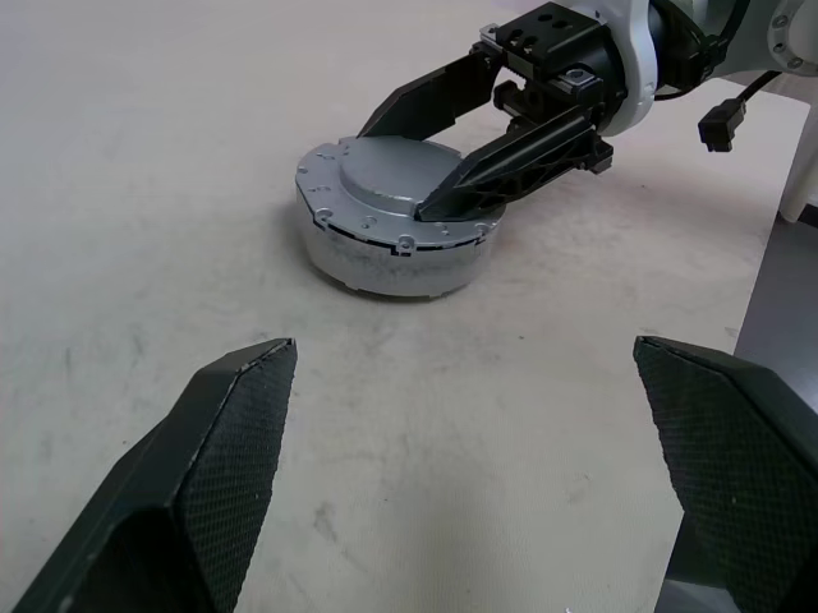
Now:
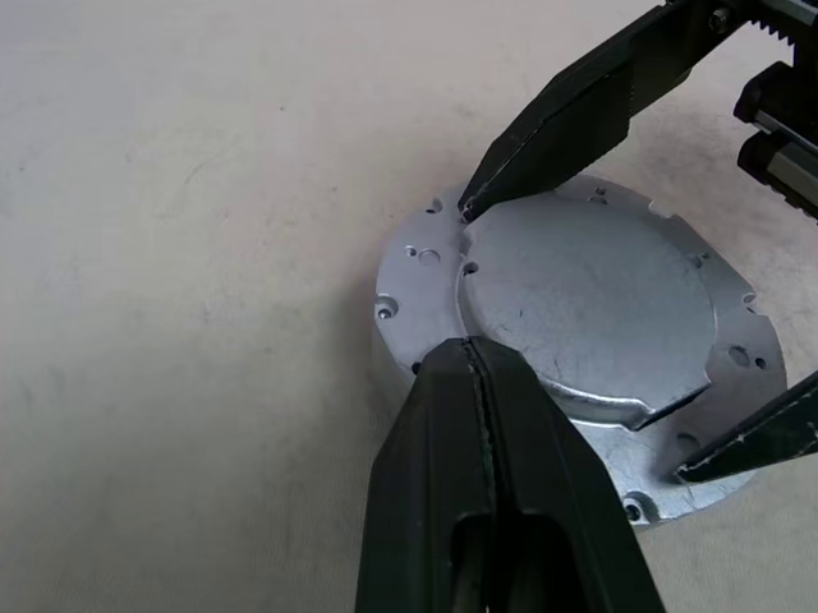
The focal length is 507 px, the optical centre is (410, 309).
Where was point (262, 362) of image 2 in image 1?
[250, 232]
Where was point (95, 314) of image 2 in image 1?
[156, 207]
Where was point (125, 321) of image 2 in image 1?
[174, 211]
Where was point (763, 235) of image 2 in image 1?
[569, 203]
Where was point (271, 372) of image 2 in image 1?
[255, 236]
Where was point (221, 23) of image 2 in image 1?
[239, 81]
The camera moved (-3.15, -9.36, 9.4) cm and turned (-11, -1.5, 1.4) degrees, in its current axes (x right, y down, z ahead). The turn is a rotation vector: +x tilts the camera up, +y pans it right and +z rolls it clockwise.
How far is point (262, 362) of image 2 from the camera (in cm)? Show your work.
Match in image 1: (250, 232)
Lens distortion: small
Without the rotation = (250, 232) rotated by (11, 1.5, -1.4) degrees = (254, 133)
Shift in y = 133 - 362 = -229 px
Pixels from centre = 133 - 309 = -176 px
Depth = (focal length × move down - pixels from centre × move ahead) / shift = (507 × (-9.36) - (-176) × 9.4) / (-229) = (-4745.52 - (-1654.4)) / (-229) = -3091.12 / (-229) = 13.5 cm
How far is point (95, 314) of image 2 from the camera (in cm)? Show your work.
Match in image 1: (156, 207)
Lens distortion: small
Without the rotation = (156, 207) rotated by (11, 1.5, -1.4) degrees = (154, 109)
Shift in y = 109 - 314 = -205 px
Pixels from centre = 109 - 309 = -200 px
Depth = (focal length × move down - pixels from centre × move ahead) / shift = (507 × (-9.36) - (-200) × 9.4) / (-205) = (-4745.52 - (-1880)) / (-205) = -2865.52 / (-205) = 14.0 cm
